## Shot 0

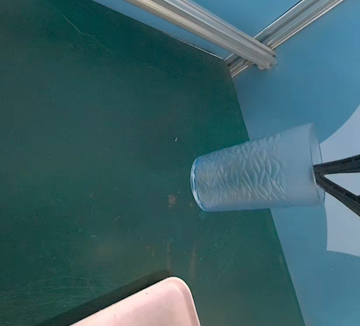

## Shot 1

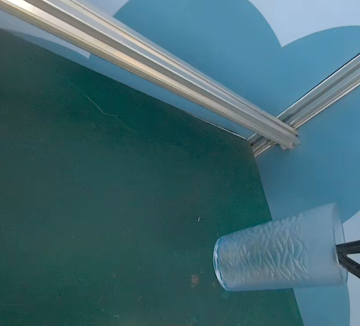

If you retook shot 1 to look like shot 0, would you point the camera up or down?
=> down
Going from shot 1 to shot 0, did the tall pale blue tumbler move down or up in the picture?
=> up
